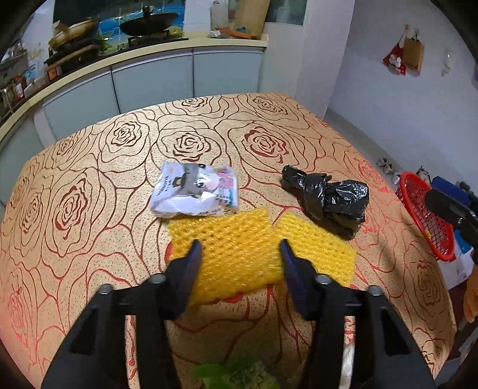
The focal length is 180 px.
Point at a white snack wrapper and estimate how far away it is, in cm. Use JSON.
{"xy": [194, 190], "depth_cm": 13.4}
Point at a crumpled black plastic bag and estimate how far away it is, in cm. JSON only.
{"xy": [331, 199], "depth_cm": 14.2}
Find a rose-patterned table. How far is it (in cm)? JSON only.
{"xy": [119, 167], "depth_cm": 18.7}
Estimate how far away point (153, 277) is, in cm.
7.6
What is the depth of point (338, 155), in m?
0.241
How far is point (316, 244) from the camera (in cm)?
13.2
